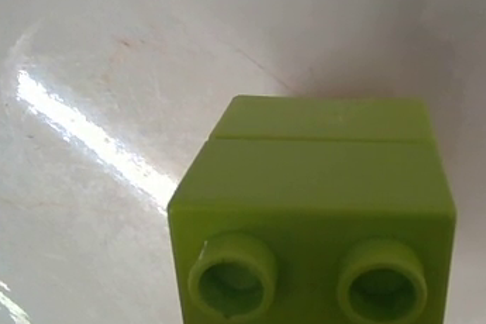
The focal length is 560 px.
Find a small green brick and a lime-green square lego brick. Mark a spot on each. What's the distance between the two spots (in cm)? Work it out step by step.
Small green brick: at (313, 244), depth ≈ 6.6 cm
Lime-green square lego brick: at (254, 117), depth ≈ 8.9 cm
Difference in the image plane ≈ 2.0 cm
Depth difference = 8.9 - 6.6 = 2.3 cm
Straight-line distance = √(difference in the image plane² + depth difference²) = √(2.0² + 2.3²) = 3.0 cm
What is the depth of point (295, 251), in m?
0.066
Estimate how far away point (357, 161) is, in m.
0.075
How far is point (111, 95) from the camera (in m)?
0.138
